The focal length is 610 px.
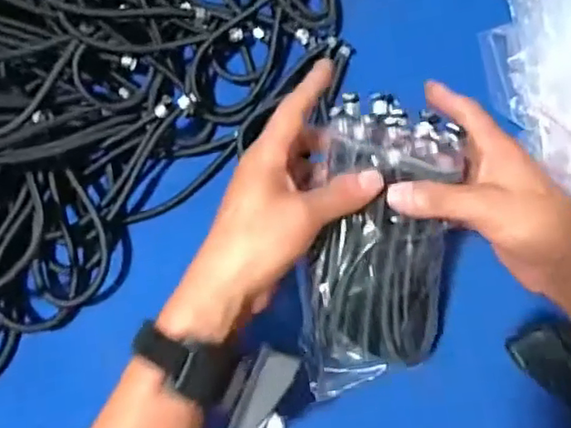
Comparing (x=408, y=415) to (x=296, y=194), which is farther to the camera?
(x=408, y=415)

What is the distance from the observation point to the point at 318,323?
0.42 meters

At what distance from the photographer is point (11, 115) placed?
1.745 ft

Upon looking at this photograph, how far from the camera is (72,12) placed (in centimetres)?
56.9

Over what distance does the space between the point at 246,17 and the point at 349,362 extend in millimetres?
354

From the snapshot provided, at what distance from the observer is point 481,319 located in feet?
1.64

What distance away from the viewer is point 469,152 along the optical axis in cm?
41.4

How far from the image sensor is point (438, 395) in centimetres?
50.2

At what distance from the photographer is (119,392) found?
0.35 metres

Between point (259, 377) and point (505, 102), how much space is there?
379 millimetres

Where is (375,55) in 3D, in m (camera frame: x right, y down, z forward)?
(0.098, -0.172, 0.656)

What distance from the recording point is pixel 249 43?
2.056 feet

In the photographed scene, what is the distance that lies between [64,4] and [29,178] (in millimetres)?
164

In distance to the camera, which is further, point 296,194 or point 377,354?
point 377,354

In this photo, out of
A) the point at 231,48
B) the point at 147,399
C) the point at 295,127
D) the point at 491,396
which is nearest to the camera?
the point at 147,399

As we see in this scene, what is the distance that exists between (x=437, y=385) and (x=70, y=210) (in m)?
0.35

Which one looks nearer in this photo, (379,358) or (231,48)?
(379,358)

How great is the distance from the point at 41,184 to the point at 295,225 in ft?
0.93

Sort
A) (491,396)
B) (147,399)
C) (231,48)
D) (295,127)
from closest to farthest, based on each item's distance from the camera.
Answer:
(147,399) < (295,127) < (491,396) < (231,48)

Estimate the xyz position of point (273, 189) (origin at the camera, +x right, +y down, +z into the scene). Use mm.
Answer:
(-7, -15, 372)

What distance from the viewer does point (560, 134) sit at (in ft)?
1.67

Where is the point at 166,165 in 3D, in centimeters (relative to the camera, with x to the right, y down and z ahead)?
(-11.1, -4.6, 57.8)

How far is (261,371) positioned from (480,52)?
418 millimetres
